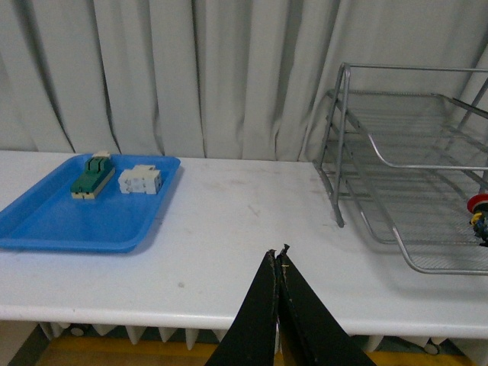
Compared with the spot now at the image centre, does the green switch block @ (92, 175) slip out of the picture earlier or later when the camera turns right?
Earlier
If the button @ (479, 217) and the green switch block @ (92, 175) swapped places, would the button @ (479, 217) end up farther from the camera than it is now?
Yes
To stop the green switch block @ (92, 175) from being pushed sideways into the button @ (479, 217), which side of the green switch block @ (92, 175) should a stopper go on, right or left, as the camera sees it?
Right
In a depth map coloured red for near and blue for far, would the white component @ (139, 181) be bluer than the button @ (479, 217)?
Yes
